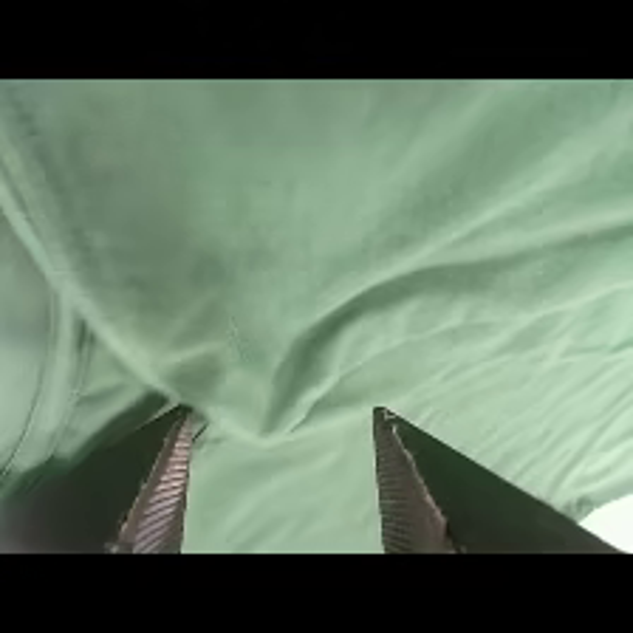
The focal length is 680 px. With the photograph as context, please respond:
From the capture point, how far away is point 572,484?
0.413 meters

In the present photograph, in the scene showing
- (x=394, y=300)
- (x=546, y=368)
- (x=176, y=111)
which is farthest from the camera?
(x=546, y=368)

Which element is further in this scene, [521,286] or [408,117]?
[521,286]

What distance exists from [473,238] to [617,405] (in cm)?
20.2

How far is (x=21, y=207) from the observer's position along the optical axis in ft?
0.459

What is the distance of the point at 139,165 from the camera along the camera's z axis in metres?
0.147

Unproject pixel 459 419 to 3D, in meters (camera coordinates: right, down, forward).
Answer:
(0.072, 0.041, 0.298)

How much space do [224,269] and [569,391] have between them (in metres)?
0.224

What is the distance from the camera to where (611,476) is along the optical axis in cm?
43.6

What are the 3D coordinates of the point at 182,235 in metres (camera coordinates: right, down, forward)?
(-0.027, -0.022, 0.164)

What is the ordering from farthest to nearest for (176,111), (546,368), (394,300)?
1. (546,368)
2. (394,300)
3. (176,111)

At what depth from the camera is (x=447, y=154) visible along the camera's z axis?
19.4 centimetres

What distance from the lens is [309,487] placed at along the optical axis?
0.272m

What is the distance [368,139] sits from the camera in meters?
0.176

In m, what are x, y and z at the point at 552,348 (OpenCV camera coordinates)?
(0.113, 0.009, 0.299)

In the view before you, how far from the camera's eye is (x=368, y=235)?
7.72 inches

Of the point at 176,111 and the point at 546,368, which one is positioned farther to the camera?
the point at 546,368

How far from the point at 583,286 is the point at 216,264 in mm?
170

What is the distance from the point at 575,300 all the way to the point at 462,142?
0.117m

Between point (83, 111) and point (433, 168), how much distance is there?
10.1cm

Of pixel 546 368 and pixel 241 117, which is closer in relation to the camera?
pixel 241 117

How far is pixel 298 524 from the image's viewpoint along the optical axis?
285 mm

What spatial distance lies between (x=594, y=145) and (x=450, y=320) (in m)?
0.075
